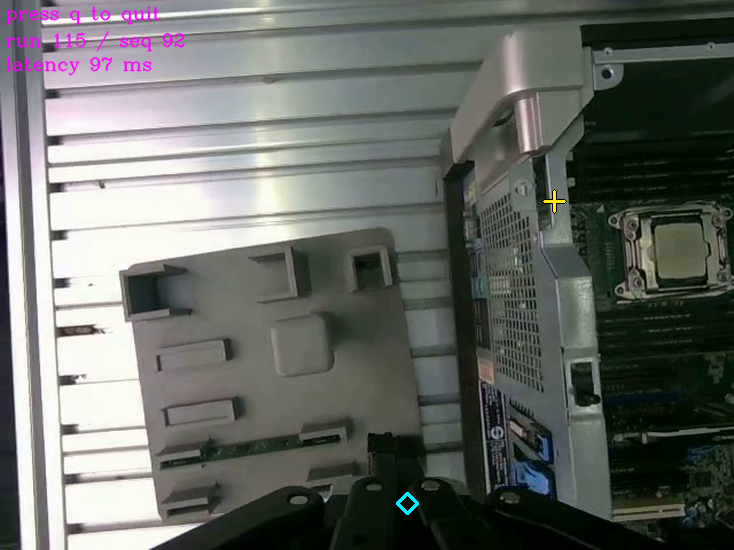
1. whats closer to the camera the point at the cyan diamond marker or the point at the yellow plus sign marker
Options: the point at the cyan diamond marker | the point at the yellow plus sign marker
the point at the cyan diamond marker
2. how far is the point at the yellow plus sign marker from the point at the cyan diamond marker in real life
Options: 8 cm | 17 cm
17 cm
